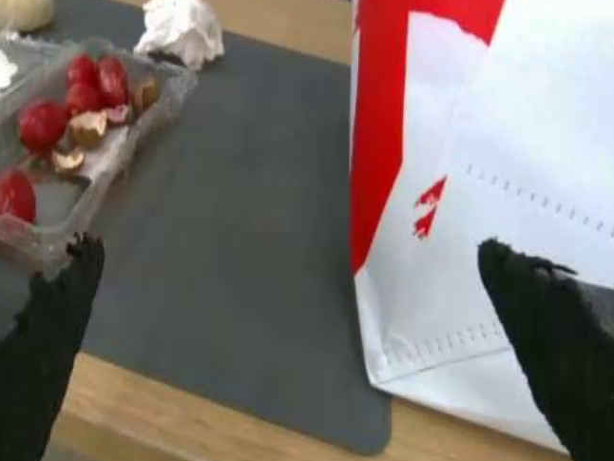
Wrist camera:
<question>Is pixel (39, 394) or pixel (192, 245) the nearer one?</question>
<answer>Pixel (39, 394).</answer>
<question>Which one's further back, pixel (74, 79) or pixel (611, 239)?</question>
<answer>Pixel (74, 79).</answer>
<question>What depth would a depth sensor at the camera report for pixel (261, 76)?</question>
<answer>46.7 cm.</answer>
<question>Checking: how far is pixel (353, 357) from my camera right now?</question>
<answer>25.3 cm.</answer>
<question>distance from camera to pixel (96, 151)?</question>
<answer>30.0 cm.</answer>
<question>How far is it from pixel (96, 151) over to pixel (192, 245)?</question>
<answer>8.7 cm.</answer>
